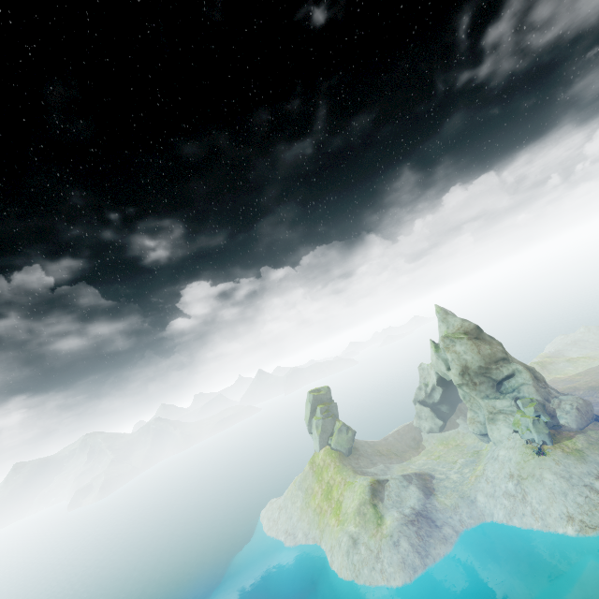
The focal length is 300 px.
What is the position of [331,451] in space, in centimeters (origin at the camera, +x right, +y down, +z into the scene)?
(798, 3761, 7406)

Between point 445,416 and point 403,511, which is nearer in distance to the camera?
point 403,511

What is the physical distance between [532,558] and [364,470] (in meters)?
32.4

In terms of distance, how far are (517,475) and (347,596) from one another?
33.4 metres

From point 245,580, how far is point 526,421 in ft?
216

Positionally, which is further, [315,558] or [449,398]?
[449,398]

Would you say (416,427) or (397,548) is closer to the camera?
(397,548)

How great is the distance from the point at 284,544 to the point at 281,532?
3.92 m

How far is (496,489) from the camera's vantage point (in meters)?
49.8

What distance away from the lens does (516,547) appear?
43.8 m

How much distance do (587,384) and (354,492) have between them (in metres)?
59.6

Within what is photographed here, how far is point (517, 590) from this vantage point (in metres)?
38.8

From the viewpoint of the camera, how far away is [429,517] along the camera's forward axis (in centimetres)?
5112

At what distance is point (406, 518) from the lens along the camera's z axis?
167 feet

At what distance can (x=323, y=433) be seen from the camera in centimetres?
7775

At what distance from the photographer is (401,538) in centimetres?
4809

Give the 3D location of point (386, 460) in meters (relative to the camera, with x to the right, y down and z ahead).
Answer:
(21.16, 39.45, 73.19)

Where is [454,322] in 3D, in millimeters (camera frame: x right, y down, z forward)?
(35039, 5187, 67750)

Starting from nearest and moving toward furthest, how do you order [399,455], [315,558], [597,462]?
[597,462] < [315,558] < [399,455]

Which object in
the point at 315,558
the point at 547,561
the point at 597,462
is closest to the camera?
the point at 547,561

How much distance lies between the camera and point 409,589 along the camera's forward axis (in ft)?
141

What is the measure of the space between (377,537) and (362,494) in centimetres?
780

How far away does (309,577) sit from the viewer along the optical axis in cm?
5788
